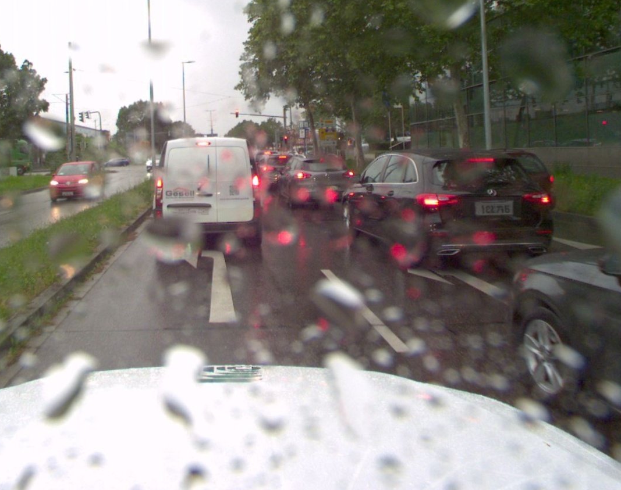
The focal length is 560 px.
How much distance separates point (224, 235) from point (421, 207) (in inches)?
120

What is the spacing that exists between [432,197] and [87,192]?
17.1 metres

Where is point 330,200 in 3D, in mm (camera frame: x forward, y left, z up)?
(15708, -425, 1212)

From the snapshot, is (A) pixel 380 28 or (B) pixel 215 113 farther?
(A) pixel 380 28

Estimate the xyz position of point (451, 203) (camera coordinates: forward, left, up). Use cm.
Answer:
(727, -162, 53)

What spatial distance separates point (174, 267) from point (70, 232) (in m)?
1.85

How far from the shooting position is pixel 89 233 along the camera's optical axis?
8.73m

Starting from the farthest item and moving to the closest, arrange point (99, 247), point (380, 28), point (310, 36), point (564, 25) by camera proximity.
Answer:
point (380, 28) → point (564, 25) → point (310, 36) → point (99, 247)

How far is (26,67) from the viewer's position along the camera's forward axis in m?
31.2

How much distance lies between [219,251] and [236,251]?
276 millimetres

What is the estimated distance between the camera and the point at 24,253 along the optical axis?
6659 millimetres

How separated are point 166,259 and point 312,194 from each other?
680 centimetres

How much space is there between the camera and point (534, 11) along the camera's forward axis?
62.8ft

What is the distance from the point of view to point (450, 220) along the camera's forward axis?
7093 mm

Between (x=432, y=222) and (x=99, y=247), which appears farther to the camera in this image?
(x=99, y=247)

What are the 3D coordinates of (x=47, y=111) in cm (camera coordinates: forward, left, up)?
(3206, 1640, 799)

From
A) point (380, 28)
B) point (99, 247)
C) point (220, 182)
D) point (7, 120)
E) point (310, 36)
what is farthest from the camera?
point (7, 120)

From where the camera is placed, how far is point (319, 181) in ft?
48.6

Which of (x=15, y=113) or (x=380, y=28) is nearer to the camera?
(x=380, y=28)

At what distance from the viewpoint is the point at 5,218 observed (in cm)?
1491

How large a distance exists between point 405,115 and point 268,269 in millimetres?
73243

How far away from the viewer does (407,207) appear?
23.8ft

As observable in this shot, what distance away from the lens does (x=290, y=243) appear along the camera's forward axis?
31.3ft
